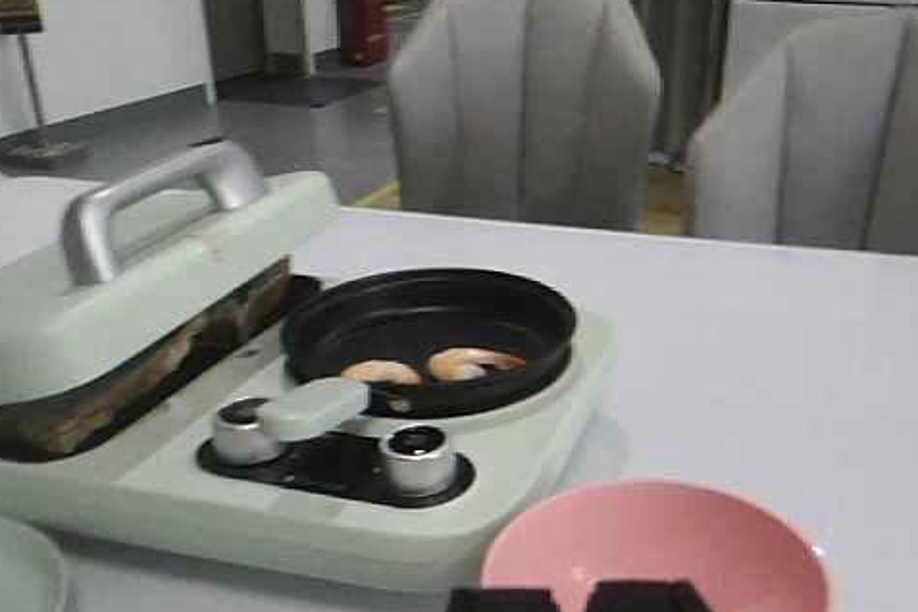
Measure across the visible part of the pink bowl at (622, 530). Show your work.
Real span ≈ 13.0 cm
Edges: (493, 543), (830, 601)
Apparent span = sqrt((830 - 493)^2 + (601 - 543)^2) = 342 px
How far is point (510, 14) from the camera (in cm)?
172.2
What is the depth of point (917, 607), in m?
0.435
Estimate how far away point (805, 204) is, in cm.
127.8
